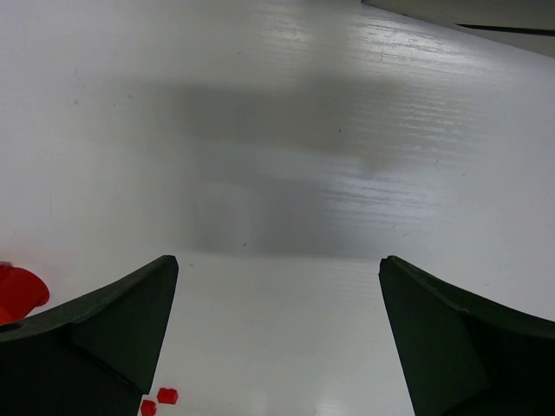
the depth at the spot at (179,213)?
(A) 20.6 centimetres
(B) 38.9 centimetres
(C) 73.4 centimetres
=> (A)
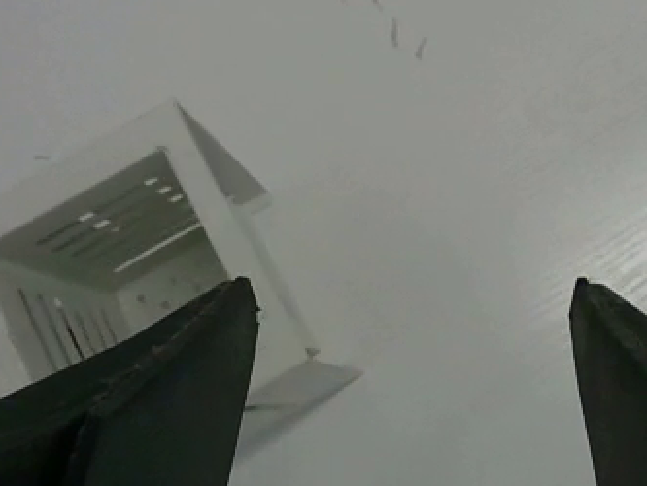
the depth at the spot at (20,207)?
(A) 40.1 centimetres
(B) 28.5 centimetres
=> (B)
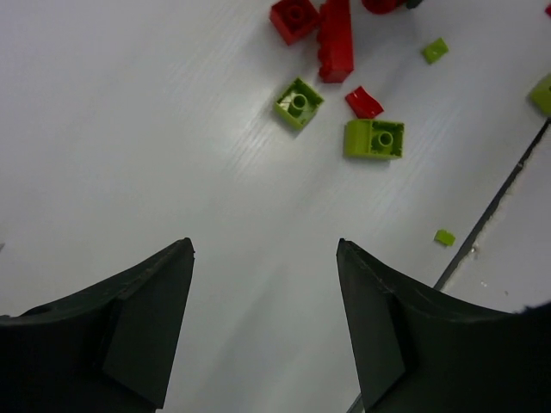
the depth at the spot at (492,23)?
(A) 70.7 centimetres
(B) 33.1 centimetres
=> (B)
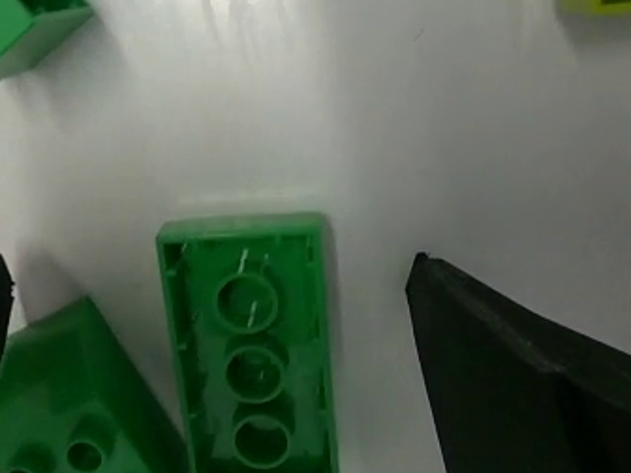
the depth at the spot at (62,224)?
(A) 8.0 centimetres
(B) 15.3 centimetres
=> (B)
